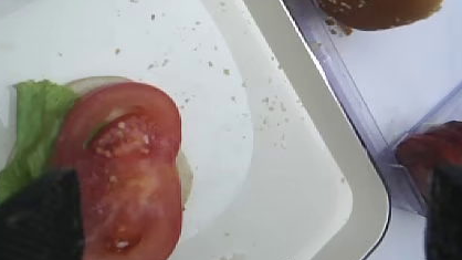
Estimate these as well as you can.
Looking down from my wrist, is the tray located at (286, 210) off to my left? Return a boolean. false
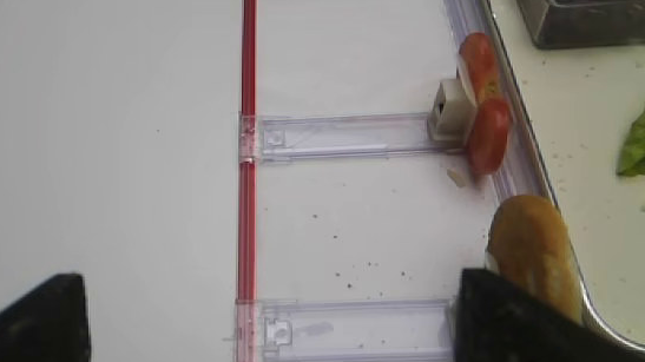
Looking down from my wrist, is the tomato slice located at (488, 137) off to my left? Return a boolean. false
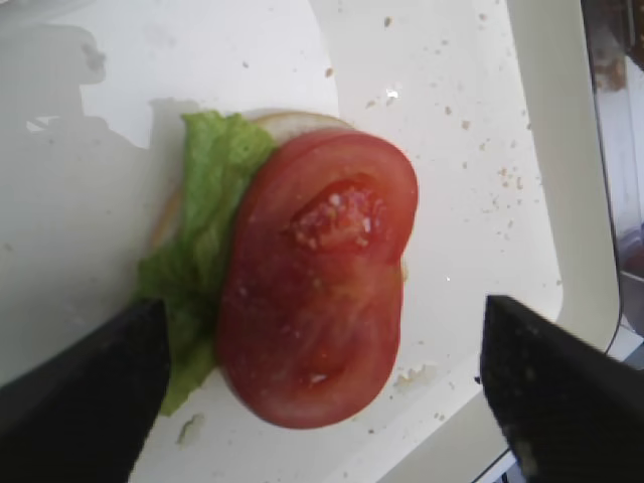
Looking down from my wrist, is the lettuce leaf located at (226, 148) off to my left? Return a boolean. true
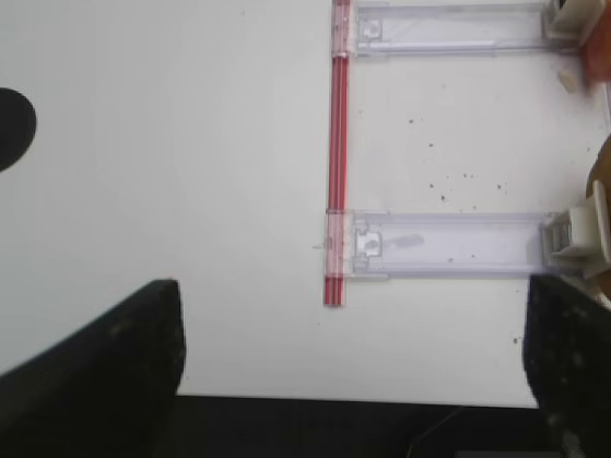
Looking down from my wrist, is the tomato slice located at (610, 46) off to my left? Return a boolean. false
